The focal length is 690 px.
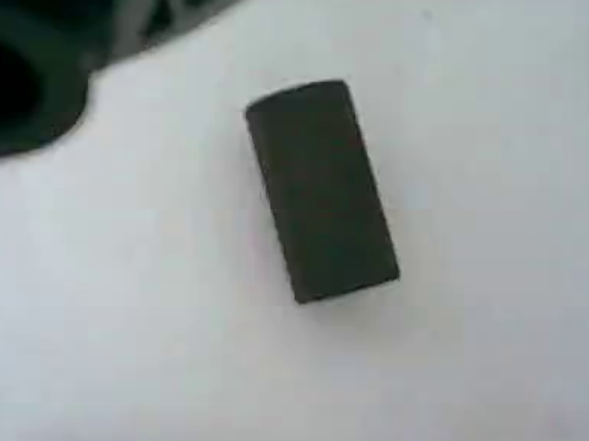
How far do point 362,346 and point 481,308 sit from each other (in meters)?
0.05

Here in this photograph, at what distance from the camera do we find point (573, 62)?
0.853 ft

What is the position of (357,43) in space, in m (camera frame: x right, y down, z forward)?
(0.023, -0.065, 0.259)

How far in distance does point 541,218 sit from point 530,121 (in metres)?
0.04

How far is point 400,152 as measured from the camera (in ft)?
0.86

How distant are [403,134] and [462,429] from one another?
0.376 ft

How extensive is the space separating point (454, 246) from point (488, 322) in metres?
0.03

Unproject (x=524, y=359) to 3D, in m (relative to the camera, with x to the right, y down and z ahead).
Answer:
(0.086, 0.053, 0.267)

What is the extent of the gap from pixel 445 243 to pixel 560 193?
4.4cm

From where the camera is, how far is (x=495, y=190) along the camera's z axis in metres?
0.26

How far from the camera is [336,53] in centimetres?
25.9

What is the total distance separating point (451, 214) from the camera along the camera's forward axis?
26.3cm

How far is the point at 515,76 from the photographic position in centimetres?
26.0

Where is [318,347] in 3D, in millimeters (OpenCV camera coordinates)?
(9, 49, 267)

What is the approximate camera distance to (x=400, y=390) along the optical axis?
0.880 ft

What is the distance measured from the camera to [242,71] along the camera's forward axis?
25.9cm

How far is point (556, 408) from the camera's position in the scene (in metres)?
0.27

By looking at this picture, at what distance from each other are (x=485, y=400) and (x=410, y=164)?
9.4cm
